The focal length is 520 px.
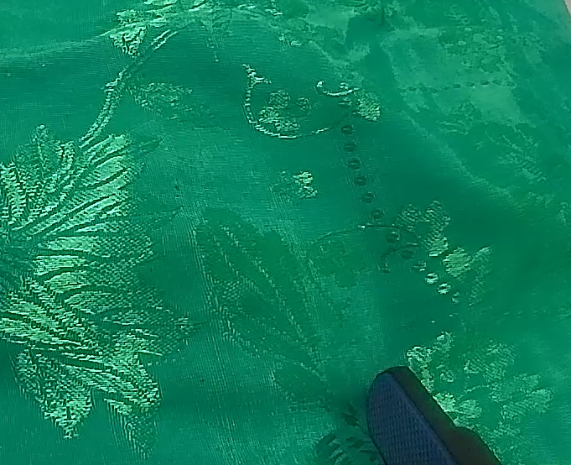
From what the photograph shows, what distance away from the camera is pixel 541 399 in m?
0.097

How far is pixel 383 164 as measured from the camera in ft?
0.388

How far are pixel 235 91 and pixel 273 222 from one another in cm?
3.6

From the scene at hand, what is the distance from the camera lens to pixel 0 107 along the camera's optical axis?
103mm

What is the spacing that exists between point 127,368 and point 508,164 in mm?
109

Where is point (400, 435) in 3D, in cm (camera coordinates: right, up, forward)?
(2.1, -3.4, 8.2)

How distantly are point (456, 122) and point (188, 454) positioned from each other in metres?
0.109

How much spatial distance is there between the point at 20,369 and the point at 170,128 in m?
0.061

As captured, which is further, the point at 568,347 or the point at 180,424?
the point at 568,347

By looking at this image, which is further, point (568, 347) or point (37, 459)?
point (568, 347)

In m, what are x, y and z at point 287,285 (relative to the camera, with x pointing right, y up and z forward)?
(0.000, -0.010, 0.098)

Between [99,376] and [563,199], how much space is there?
4.83 inches

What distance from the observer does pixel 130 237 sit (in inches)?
3.66

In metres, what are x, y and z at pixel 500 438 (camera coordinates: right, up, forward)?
(0.046, -0.040, 0.091)

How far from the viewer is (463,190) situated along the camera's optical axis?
118mm

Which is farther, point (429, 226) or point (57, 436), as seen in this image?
point (429, 226)

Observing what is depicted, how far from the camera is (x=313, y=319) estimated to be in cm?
9.6

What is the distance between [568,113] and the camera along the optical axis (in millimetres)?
155

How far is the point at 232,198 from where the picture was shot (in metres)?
0.105

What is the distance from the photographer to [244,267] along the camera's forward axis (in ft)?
0.316
